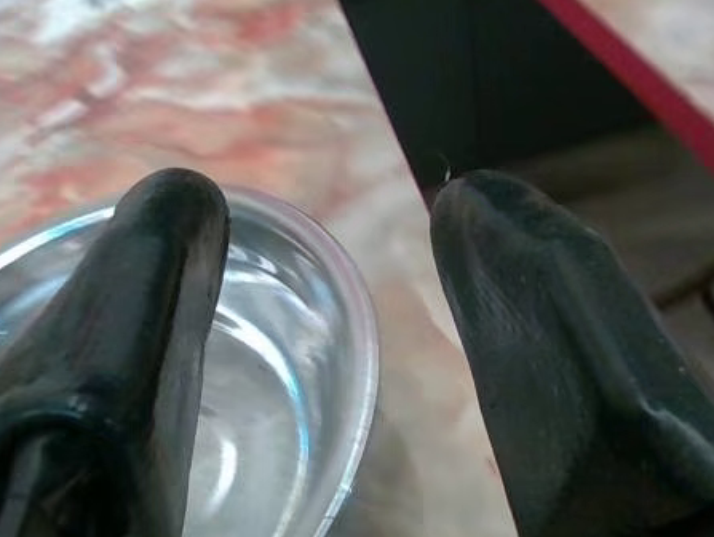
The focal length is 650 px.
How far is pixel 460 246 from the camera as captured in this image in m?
0.090

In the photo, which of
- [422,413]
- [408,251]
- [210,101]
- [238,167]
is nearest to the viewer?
[422,413]

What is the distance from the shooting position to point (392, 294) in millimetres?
219

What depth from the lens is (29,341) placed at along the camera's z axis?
60mm

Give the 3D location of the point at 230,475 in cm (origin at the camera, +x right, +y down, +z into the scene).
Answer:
(-3.6, 5.8, 17.9)

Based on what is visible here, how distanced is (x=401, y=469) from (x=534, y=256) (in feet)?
0.381

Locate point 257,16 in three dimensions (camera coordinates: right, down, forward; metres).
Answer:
(-0.063, -0.158, 0.408)

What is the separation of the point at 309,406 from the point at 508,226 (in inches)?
4.56

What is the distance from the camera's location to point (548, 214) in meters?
0.077

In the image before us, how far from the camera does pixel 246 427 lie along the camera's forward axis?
7.40 inches

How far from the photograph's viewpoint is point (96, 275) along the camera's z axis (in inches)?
2.51

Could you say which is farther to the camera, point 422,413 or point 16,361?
point 422,413

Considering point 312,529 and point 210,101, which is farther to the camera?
point 210,101

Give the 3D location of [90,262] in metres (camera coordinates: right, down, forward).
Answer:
(-0.028, -0.001, 0.067)

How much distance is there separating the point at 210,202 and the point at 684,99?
0.690 feet

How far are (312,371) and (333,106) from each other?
172 millimetres

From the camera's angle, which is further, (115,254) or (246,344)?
(246,344)

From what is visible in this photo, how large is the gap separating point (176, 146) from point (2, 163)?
0.113 metres

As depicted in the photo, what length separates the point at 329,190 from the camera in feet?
0.878

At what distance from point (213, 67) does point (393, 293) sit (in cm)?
21.8

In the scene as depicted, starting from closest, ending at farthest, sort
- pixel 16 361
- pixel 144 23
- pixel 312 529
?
pixel 16 361
pixel 312 529
pixel 144 23

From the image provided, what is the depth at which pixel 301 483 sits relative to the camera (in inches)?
6.71

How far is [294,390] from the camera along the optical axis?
0.613ft
